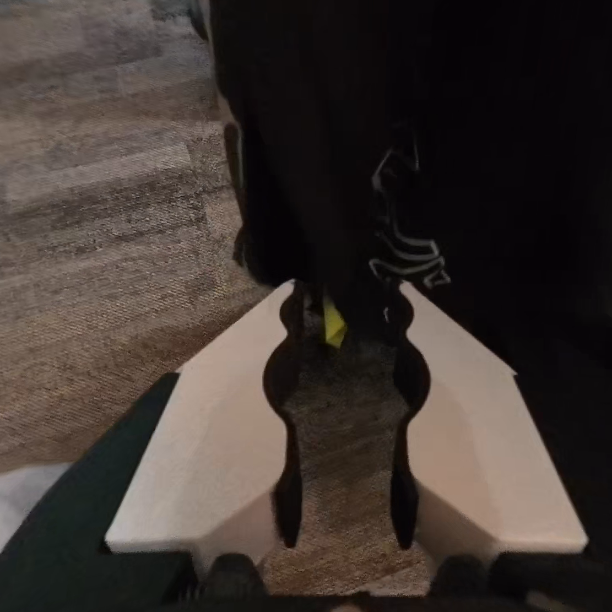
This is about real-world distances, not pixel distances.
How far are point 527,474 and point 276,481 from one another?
41mm

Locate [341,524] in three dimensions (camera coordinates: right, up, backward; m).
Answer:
(0.075, -0.417, -0.821)

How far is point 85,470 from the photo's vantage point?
2.97 inches

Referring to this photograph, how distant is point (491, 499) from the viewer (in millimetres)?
65

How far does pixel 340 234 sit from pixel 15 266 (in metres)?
1.010

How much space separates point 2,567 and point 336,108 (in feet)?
0.508

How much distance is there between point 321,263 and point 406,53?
0.092 m

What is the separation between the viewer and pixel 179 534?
0.210ft

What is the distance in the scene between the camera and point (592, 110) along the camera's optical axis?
228 mm

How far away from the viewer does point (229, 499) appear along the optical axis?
0.068 m

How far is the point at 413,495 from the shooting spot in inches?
2.66

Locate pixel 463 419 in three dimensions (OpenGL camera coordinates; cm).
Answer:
(3.0, -2.1, -7.9)

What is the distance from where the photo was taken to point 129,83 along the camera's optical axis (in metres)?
1.139

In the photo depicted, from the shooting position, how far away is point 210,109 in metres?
1.114

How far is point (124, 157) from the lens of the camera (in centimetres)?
107.7

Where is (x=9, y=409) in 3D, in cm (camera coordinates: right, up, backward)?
(-56.0, -20.4, -90.6)
